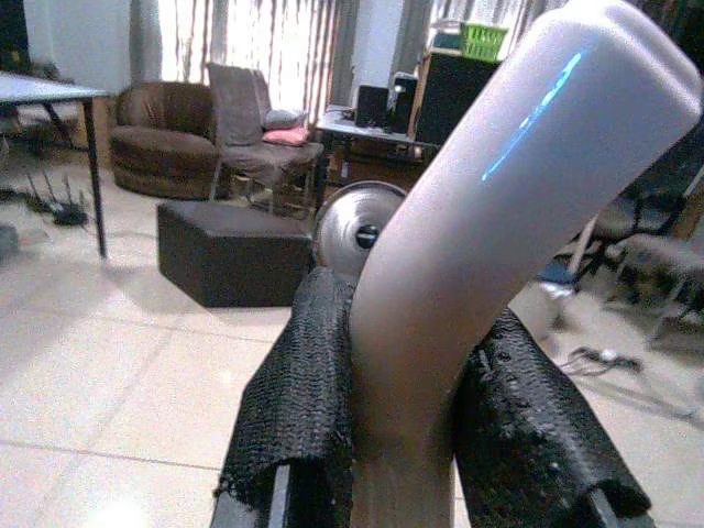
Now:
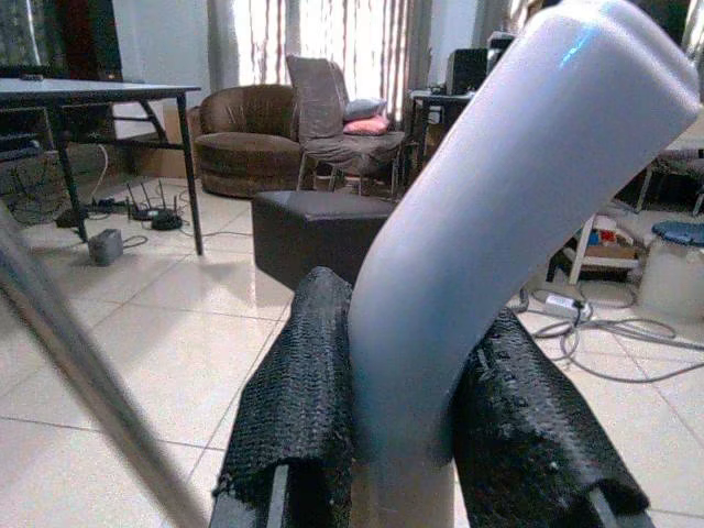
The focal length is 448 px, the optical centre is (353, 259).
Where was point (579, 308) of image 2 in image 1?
hidden
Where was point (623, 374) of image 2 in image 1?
hidden
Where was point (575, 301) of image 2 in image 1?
hidden
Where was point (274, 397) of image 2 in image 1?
on the gripper
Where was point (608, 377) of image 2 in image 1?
hidden
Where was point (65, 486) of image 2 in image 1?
out of view
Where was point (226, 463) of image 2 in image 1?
on the gripper
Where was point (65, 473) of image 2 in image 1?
out of view
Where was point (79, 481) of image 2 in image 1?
out of view
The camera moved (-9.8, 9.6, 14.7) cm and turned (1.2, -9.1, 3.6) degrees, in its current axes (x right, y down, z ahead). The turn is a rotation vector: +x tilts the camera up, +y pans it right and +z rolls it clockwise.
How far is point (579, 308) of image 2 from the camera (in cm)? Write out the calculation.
In image 1: hidden, so can't triangulate
Estimated depth ≈ 136.6 cm
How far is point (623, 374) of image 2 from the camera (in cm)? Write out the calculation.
In image 1: hidden, so can't triangulate
Estimated depth ≈ 111.5 cm
